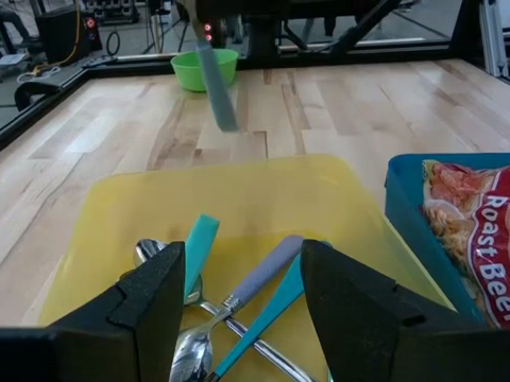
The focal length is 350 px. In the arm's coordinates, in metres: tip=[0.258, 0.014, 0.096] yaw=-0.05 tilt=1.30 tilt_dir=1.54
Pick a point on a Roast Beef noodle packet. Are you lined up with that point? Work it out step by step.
Roast Beef noodle packet: pixel (487, 206)
Going straight down, the gripper lands: below the image
Gap right in the image ~ 0.129 m
Gap up in the image ~ 0.063 m
Image right, in the arm's axes = (cos(yaw), sin(yaw)) = (cos(-0.05), sin(-0.05)) = (0.999, -0.050)
Image up, in the arm's axes = (-sin(yaw), cos(yaw)) = (0.050, 0.999)
Move = gap right * image right + gap up * image up = 0.129 * (0.999, -0.050) + 0.063 * (0.050, 0.999) = (0.132, 0.056) m
New position = tip + move = (0.258, 0.014) + (0.132, 0.056) = (0.390, 0.070) m
Length of the move = sqrt(0.132**2 + 0.056**2) = 0.143 m
Lined up (within 0.02 m)? 0.143 >= 0.02, so no
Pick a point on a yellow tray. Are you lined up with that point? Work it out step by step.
Yellow tray: pixel (274, 197)
Going straight down, the gripper lands: below the image
Gap right in the image ~ 0.030 m
Gap up in the image ~ 0.136 m
Image right, in the arm's axes = (cos(yaw), sin(yaw)) = (cos(-0.05), sin(-0.05)) = (0.999, -0.050)
Image up, in the arm's axes = (-sin(yaw), cos(yaw)) = (0.050, 0.999)
Move = gap right * image right + gap up * image up = 0.030 * (0.999, -0.050) + 0.136 * (0.050, 0.999) = (0.037, 0.134) m
New position = tip + move = (0.258, 0.014) + (0.037, 0.134) = (0.295, 0.148) m
Length of the move = sqrt(0.037**2 + 0.134**2) = 0.139 m
Lined up (within 0.02 m)? 0.139 >= 0.02, so no
